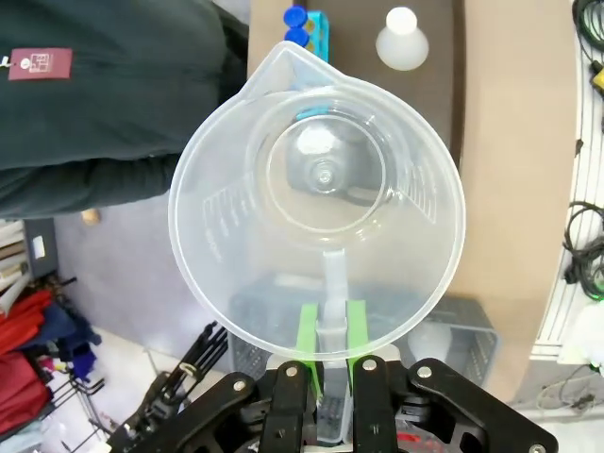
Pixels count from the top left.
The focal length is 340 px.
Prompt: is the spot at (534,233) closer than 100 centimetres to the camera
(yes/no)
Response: Yes

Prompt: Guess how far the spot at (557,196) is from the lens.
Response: About 48.0 centimetres

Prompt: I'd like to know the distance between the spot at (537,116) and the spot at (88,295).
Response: About 281.4 centimetres

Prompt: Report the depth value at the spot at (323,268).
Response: About 16.1 centimetres

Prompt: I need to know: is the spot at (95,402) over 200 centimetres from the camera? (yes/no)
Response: Yes

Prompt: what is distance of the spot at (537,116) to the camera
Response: About 45.9 centimetres

